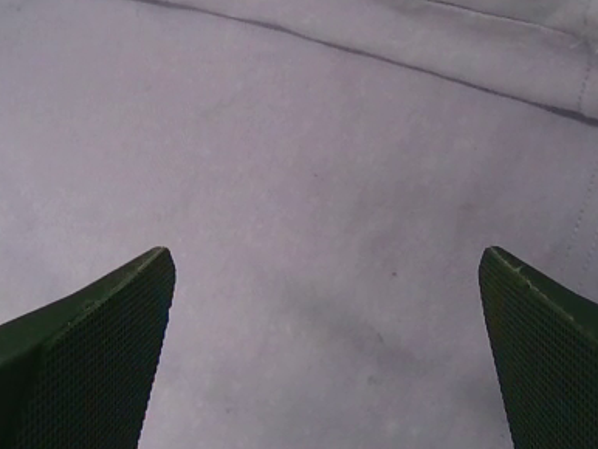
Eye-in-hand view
| viewer distance to pixel (192,140) | 250 millimeters. |
| estimated depth of pixel (113,155) | 265 millimeters. |
| viewer distance to pixel (282,112) | 234 millimeters. |
| distance between pixel (282,112) and pixel (149,76) | 66 millimeters. |
| estimated depth of pixel (358,404) | 218 millimeters. |
| pixel (112,242) range from camera | 264 millimeters. |
| depth at pixel (149,76) | 260 millimeters. |
